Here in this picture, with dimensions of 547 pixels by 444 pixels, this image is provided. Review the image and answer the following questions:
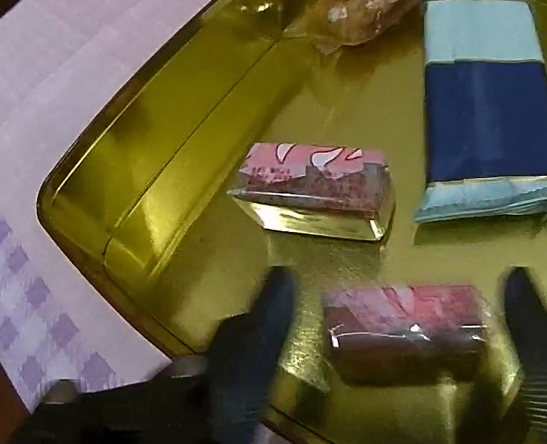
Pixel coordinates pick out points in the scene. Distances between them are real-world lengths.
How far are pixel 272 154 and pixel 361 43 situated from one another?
0.316 ft

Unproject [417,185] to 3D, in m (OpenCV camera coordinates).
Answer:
(0.056, -0.014, 0.171)

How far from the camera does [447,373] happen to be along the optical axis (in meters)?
0.137

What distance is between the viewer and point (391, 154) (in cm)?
18.0

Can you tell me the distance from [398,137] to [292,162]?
0.058 m

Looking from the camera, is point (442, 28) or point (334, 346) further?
point (442, 28)

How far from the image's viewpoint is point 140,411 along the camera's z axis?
78 mm

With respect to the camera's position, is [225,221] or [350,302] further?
[225,221]

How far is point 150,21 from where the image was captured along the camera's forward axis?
0.875 ft

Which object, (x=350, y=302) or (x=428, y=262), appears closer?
(x=350, y=302)

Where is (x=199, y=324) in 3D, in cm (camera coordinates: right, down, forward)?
(-2.9, 3.9, 17.0)

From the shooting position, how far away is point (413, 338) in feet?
0.384

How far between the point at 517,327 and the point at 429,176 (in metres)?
0.079

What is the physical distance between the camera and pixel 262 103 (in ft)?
0.684

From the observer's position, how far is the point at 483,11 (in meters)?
0.181

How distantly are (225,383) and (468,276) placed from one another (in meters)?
0.104

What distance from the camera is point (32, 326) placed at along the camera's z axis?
0.188 meters

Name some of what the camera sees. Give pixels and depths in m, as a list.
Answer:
- blue bar [488, 109]: 0.158 m
- pink-wrapped snack [318, 183]: 0.144 m
